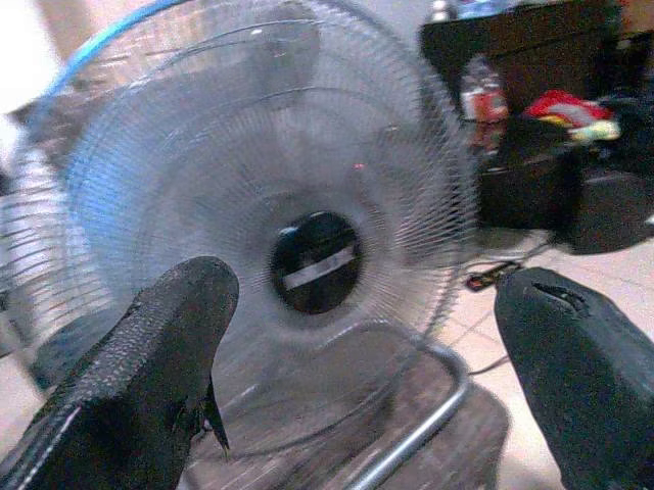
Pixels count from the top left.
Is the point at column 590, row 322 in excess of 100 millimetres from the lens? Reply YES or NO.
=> NO
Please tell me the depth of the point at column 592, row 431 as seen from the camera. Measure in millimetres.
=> 68 millimetres
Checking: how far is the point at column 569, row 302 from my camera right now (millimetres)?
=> 78 millimetres
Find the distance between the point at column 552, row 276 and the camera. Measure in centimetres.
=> 9.0 centimetres
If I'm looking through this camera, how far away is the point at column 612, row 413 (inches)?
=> 2.5 inches
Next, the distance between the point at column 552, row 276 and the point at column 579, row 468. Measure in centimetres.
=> 3.7 centimetres
